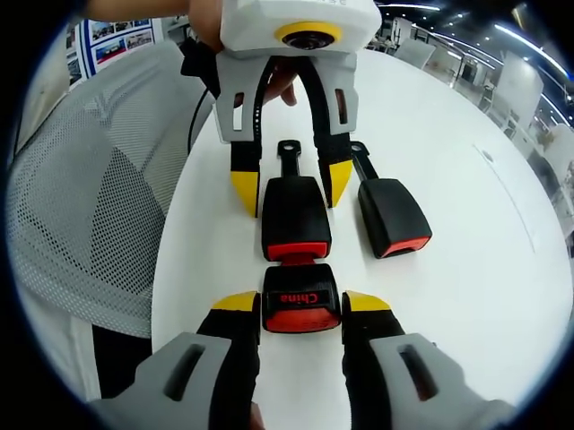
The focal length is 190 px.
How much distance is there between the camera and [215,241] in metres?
0.164

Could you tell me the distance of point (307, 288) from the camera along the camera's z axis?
0.362 feet

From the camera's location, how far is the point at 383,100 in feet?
1.114

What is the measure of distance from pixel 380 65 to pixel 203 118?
2.479ft

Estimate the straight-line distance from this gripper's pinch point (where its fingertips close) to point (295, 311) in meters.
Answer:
0.024

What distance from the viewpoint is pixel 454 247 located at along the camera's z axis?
0.513ft

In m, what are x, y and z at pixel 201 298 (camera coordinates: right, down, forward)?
(-0.075, 0.069, 0.134)

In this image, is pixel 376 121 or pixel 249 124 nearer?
pixel 249 124

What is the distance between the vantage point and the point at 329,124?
12.3 cm

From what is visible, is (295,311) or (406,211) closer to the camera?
(295,311)

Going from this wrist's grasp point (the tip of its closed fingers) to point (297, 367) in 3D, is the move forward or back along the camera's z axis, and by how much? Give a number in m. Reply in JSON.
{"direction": "back", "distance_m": 0.020}

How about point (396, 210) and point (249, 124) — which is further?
point (396, 210)

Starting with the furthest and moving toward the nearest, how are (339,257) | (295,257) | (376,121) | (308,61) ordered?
(376,121), (339,257), (295,257), (308,61)

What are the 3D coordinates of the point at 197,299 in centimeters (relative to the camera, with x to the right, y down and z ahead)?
(-7.8, 7.0, 13.3)

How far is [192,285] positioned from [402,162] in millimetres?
281

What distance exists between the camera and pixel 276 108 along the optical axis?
12.20 inches

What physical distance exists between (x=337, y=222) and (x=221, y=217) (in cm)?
11.2

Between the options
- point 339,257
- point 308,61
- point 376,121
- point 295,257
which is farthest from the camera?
point 376,121

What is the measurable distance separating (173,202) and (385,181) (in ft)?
0.753

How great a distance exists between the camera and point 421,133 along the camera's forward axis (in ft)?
0.890

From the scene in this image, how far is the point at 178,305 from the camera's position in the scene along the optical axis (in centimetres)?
12.8

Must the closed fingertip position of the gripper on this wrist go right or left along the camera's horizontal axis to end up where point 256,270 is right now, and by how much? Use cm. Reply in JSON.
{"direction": "left", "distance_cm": 3.3}

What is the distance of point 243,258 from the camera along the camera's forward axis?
0.511ft

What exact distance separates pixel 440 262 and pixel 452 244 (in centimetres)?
3.6

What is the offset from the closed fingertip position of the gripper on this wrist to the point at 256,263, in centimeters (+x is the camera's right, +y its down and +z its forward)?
(-3.3, -2.1, 2.8)

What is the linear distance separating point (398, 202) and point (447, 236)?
94mm

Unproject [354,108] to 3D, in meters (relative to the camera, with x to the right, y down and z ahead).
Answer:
(0.045, -0.077, 0.118)
